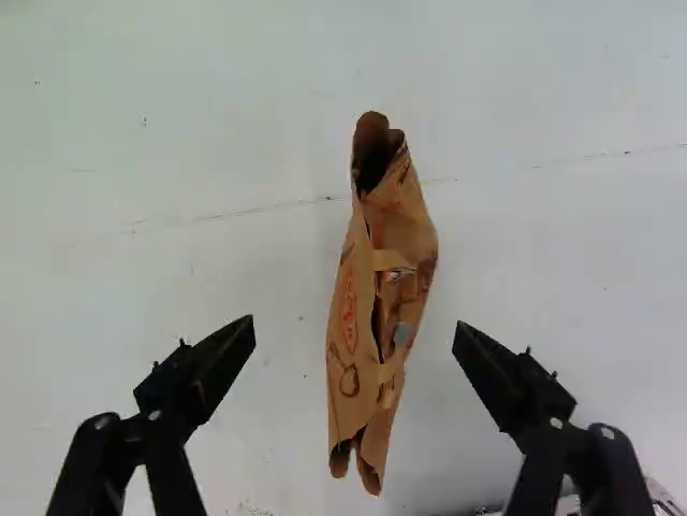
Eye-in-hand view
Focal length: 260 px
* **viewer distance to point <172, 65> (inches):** 26.3
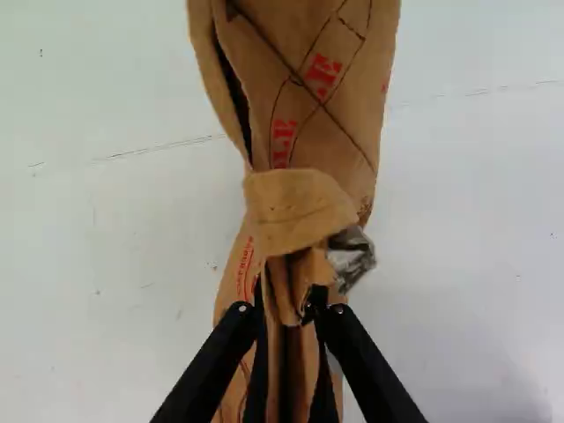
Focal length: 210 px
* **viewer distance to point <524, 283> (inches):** 15.3
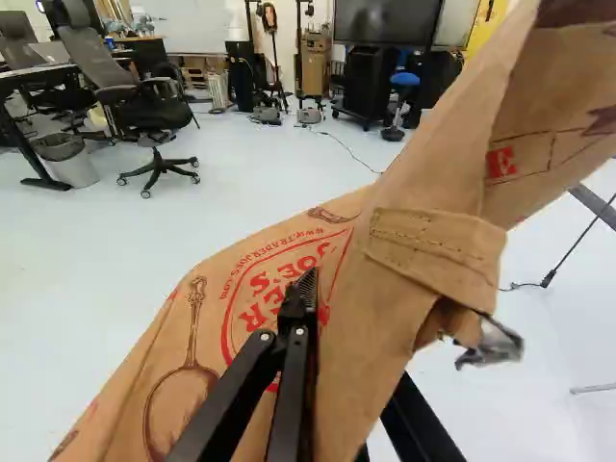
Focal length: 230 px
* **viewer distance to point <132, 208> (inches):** 70.5
